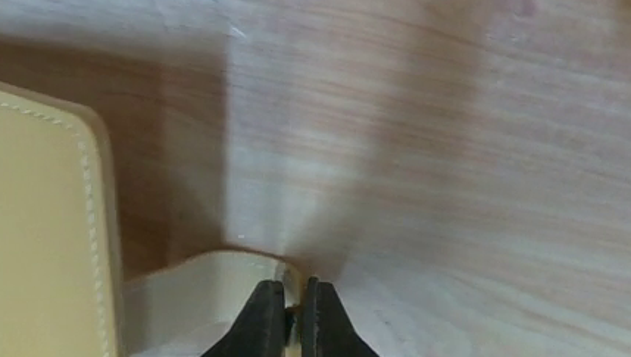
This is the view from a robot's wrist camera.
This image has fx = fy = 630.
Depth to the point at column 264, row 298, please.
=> The camera is 128 millimetres from the point at column 264, row 298.
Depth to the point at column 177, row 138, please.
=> The camera is 142 millimetres from the point at column 177, row 138.
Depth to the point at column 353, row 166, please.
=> The camera is 140 millimetres from the point at column 353, row 166.
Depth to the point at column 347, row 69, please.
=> The camera is 131 millimetres from the point at column 347, row 69.
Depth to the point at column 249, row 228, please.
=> The camera is 149 millimetres from the point at column 249, row 228.
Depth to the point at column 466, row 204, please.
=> The camera is 140 millimetres from the point at column 466, row 204.
